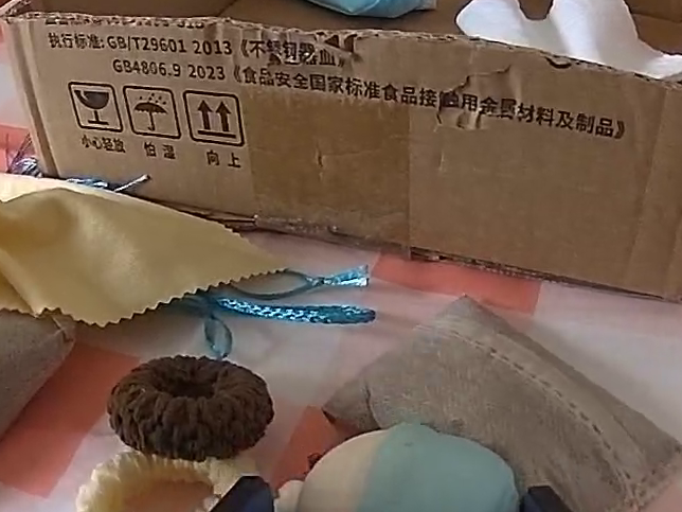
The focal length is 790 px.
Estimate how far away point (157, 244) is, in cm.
23.7
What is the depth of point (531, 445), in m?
0.188
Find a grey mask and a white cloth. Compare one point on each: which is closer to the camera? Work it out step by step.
Grey mask: pixel (510, 418), depth ≈ 19.4 cm
White cloth: pixel (585, 25), depth ≈ 33.9 cm
Depths: 19.4 < 33.9
Closer to the camera: grey mask
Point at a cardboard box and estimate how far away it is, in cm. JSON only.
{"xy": [426, 163], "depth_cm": 23.7}
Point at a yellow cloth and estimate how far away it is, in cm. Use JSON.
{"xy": [45, 248], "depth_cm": 22.7}
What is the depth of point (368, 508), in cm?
12.6
